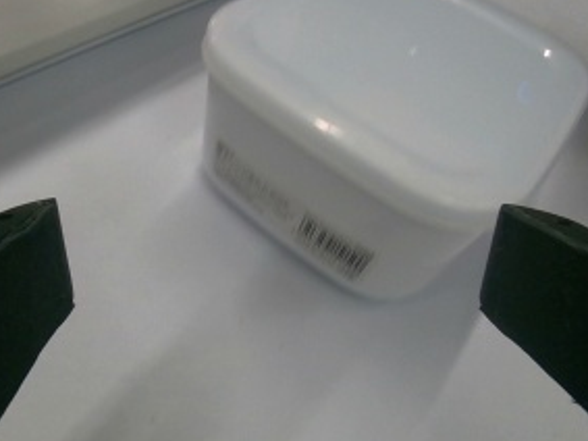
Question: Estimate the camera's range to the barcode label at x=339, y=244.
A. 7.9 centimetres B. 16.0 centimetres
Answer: B

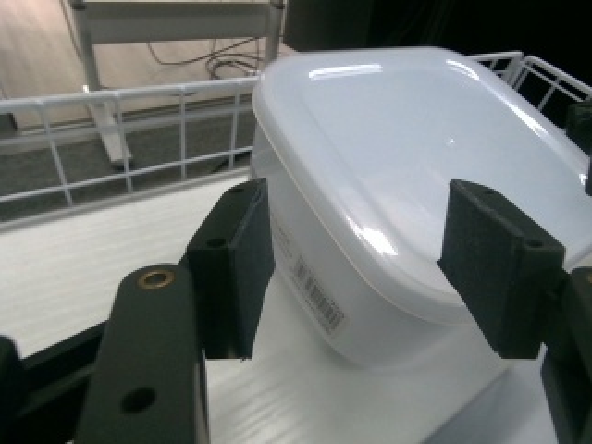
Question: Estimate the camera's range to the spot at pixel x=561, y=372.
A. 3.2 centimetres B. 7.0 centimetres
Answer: B

